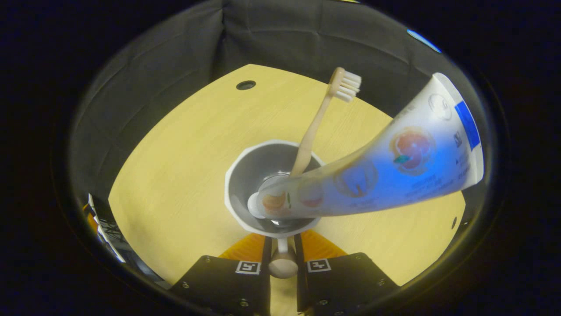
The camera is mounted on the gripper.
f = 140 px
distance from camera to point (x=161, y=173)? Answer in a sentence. I'd estimate 11.1in.
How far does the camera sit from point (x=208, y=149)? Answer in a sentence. That's 11.3in.
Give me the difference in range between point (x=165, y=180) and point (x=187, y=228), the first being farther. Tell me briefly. Just about 1.9in.
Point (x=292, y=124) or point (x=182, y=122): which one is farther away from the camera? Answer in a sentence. That's point (x=182, y=122).
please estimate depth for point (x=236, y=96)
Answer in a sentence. Point (x=236, y=96) sits about 13.8in away.
